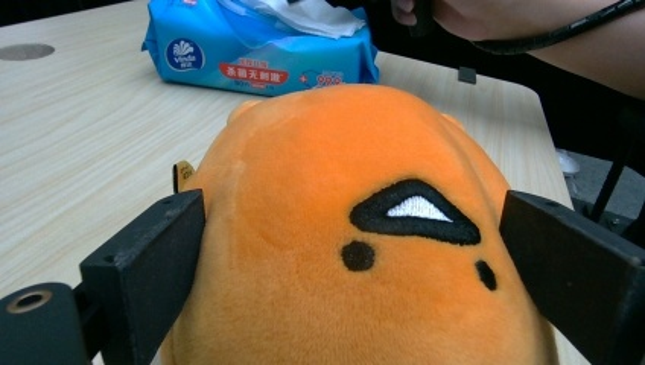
Input: Estimate the distance from the camera to the orange plush toy at (358, 251). (in cm)
Output: 7.3 cm
Input: What's the camera depth reading for the point at (306, 222) in cm?
Output: 7.6 cm
Input: Depth reading at the point at (279, 119) in cm?
Output: 9.6 cm
Input: Check if the point at (242, 67) is closer to camera than the point at (434, 345).
Output: no
Input: Is distance camera to the point at (283, 60) smaller than 67 cm?
Output: yes
Input: For this image, determine the depth of the point at (193, 241). (in cm)
Output: 8.0 cm
Input: how far is the point at (233, 262) from the orange plush toy at (358, 251) in real life
(in cm)
Output: 2.9 cm
